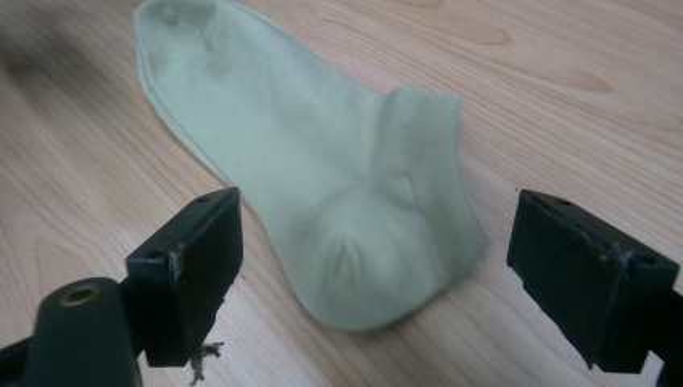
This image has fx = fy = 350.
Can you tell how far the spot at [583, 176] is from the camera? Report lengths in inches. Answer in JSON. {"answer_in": 5.7}
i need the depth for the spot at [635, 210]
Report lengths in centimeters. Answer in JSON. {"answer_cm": 13.7}
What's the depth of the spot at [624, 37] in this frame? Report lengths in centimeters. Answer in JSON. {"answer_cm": 17.0}
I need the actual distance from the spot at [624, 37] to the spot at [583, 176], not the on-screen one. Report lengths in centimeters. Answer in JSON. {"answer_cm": 8.2}
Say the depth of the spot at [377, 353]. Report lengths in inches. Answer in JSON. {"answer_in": 5.0}
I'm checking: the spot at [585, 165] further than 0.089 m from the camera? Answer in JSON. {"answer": true}
